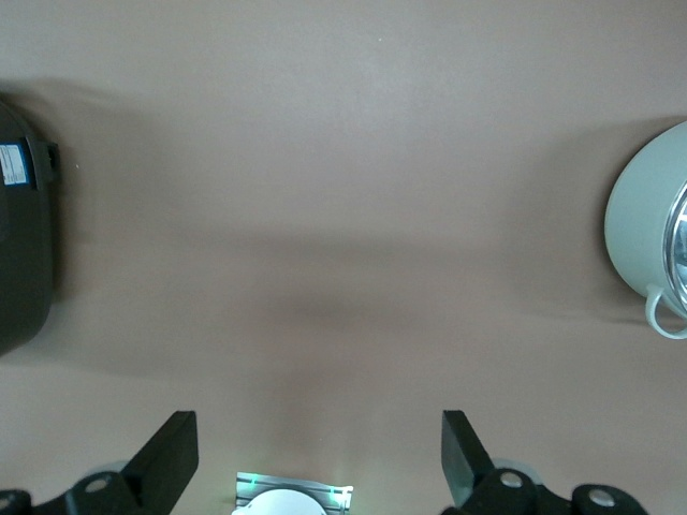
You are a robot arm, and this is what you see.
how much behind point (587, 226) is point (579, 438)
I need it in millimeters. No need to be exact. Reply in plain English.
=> About 97 mm further away.
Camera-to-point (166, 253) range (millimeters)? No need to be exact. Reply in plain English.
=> Around 591 mm.
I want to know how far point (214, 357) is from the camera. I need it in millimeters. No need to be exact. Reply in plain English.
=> The camera is 638 mm from point (214, 357).
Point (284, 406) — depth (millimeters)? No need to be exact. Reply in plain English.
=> I'd estimate 658 mm.
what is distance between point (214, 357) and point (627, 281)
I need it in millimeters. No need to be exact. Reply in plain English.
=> Somewhere around 592 mm.
